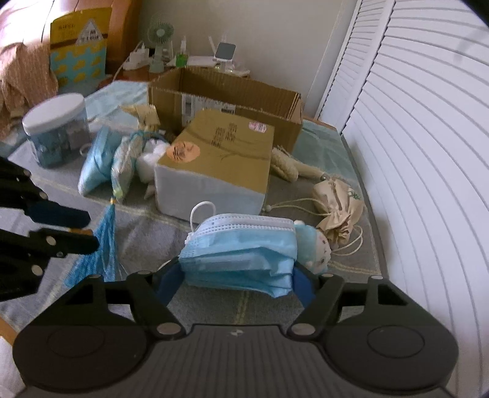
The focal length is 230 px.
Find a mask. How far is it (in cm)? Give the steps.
Location: (243, 252)
Endpoints: (185, 244), (295, 260)
Apparent size = sqrt((295 - 185)^2 + (260 - 244)^2) = 111 px
Physical size ≈ 6.8 cm
Depth = focal length * physical size / apparent size = 230 * 6.8 / 111 = 14.1 cm
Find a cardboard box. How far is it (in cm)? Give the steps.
Location: (218, 160)
Endpoints: (159, 159), (268, 173)
Apparent size = sqrt((268 - 159)^2 + (173 - 159)^2) = 110 px
Physical size ≈ 9.5 cm
Depth = focal length * physical size / apparent size = 230 * 9.5 / 110 = 19.9 cm
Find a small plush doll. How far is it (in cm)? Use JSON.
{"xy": [313, 246], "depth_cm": 17.4}
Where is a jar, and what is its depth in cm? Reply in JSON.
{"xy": [55, 126], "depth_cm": 20.0}
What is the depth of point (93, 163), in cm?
20.5
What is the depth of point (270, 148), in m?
0.23
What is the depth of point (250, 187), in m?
0.18
